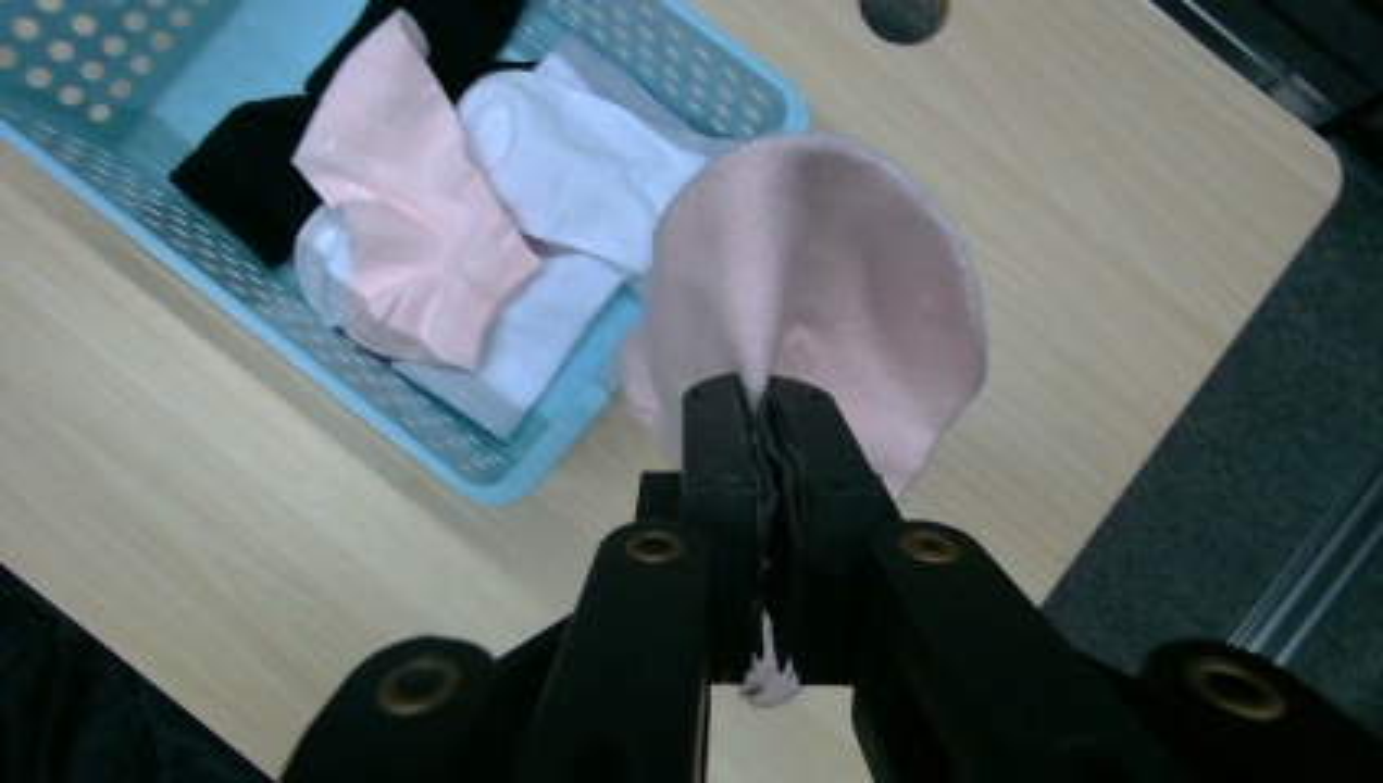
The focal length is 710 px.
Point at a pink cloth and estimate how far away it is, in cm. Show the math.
Pixel: (445, 262)
Opposite edges: (332, 83), (478, 363)
Size in pixels = sqrt((478 - 332)^2 + (363 - 83)^2) = 316 px
Physical size: about 14.3 cm
Depth = focal length * physical size / size in pixels = 710 * 14.3 / 316 = 32.1 cm
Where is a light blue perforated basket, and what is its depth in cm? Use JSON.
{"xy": [128, 73], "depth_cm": 33.8}
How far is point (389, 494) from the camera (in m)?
0.354
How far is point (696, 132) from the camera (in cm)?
36.7
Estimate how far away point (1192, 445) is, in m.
1.025
